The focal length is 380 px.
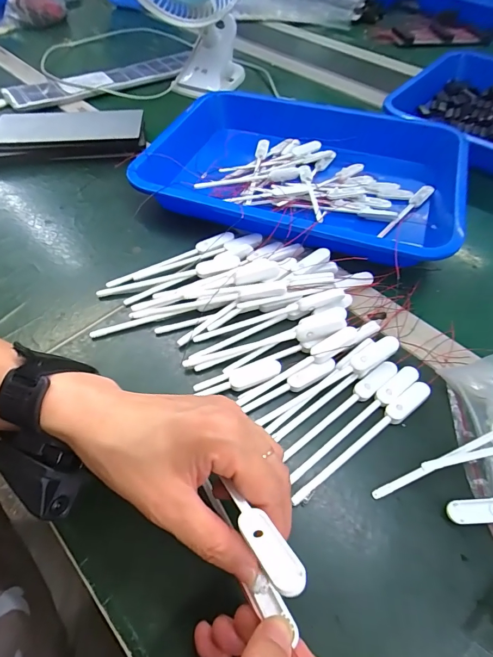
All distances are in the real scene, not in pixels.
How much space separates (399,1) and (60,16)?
2.624ft

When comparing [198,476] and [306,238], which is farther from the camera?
[306,238]

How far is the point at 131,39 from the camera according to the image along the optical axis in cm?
84.1

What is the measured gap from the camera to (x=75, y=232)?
431 mm

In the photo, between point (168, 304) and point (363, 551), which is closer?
point (363, 551)

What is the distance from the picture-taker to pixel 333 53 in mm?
768

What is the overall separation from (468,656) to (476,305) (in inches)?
11.33

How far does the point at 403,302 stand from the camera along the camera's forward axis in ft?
1.214

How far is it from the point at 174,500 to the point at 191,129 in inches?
20.48

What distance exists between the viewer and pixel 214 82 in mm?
635

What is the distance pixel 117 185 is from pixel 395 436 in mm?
428

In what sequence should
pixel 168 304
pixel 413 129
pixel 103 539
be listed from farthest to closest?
1. pixel 413 129
2. pixel 168 304
3. pixel 103 539

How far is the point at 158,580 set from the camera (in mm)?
241

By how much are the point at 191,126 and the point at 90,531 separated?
0.519m

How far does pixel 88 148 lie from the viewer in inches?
19.94

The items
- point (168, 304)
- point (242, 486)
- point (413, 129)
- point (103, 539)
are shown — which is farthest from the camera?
point (413, 129)

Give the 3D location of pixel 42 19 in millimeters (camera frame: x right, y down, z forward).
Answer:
(-448, -678, 828)

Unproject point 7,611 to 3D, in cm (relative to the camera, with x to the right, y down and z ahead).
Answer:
(-17.1, 20.2, 26.9)

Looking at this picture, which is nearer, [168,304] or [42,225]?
[168,304]

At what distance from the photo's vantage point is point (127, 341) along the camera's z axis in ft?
1.144

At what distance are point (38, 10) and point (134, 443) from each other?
1.042 m

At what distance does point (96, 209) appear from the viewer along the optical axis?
452 mm

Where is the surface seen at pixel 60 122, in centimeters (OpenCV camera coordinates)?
(-27.1, -30.0, 54.9)
